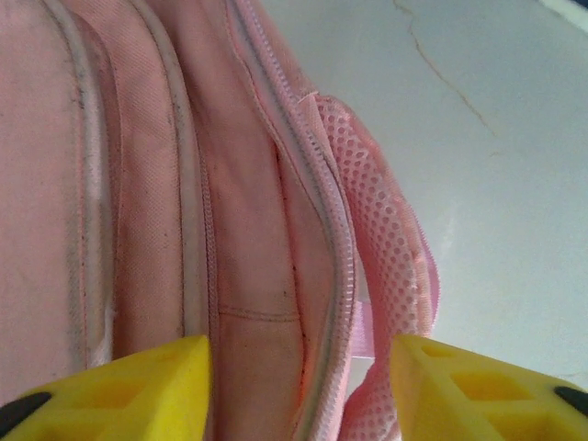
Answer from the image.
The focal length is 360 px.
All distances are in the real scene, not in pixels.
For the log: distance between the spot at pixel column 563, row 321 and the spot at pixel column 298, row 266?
16.6 cm

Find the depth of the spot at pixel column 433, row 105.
18.8 cm

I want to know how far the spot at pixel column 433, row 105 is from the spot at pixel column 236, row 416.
17.0 cm

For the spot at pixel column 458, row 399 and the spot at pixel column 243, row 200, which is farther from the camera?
the spot at pixel column 243, row 200

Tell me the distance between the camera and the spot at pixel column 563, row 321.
19.5 cm

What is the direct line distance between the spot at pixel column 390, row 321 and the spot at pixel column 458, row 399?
4.9 cm

